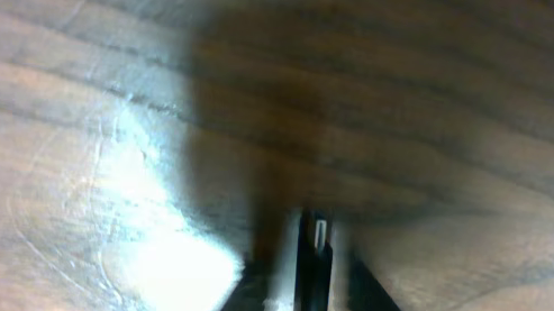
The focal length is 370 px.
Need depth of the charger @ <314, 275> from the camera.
82 millimeters
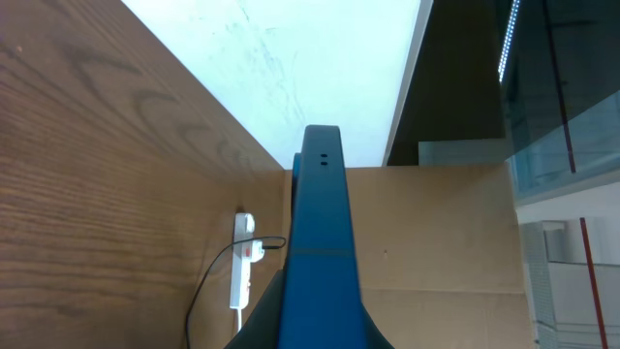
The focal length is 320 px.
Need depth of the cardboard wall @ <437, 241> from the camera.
1005 millimeters
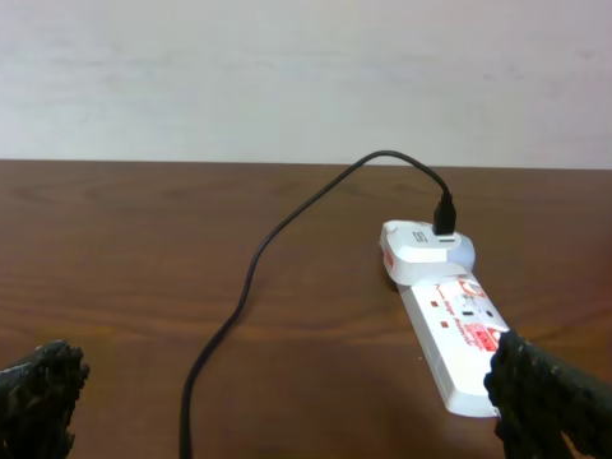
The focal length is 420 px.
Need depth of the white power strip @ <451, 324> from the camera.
300 millimeters
